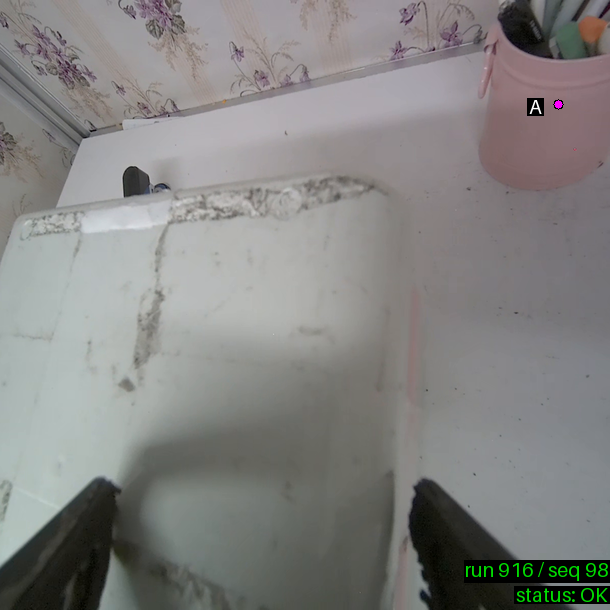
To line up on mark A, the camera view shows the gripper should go up.
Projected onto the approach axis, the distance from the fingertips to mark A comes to 19.2 centimetres.
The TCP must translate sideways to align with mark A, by 19.4 centimetres right.
